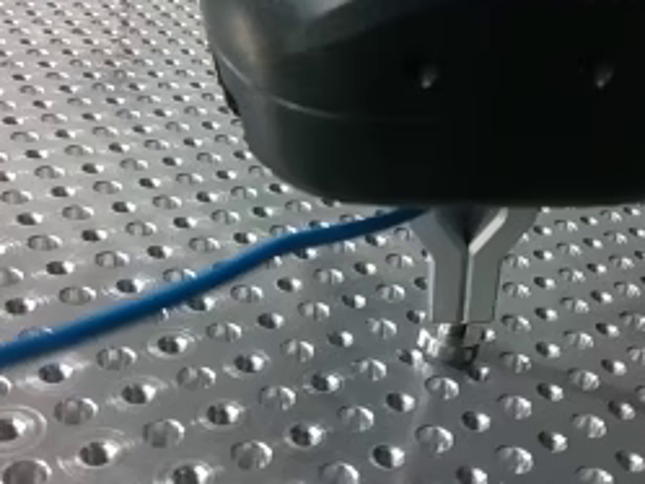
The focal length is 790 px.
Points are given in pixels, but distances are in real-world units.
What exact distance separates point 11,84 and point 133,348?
17.7 cm

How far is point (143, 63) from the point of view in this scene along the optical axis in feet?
1.264

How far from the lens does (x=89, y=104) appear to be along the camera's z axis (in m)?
0.332

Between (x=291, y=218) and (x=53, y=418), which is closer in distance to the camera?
(x=53, y=418)

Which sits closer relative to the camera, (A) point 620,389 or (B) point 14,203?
(A) point 620,389

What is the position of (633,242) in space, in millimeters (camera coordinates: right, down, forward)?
(123, 0, 302)

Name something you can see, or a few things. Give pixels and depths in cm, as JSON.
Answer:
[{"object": "tabletop", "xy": [622, 446], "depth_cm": 19.6}]

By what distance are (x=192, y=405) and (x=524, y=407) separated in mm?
86

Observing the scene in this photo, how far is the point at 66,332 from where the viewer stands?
8.05 inches

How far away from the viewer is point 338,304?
0.233 metres

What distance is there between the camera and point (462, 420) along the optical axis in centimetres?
19.6

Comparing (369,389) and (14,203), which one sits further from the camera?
(14,203)

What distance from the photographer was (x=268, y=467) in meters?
0.174

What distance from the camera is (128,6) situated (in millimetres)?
456

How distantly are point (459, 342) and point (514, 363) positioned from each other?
0.019 m

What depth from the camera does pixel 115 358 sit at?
19.9cm

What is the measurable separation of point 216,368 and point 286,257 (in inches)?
2.35

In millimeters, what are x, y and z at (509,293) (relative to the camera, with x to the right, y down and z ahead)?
(61, 17, 255)
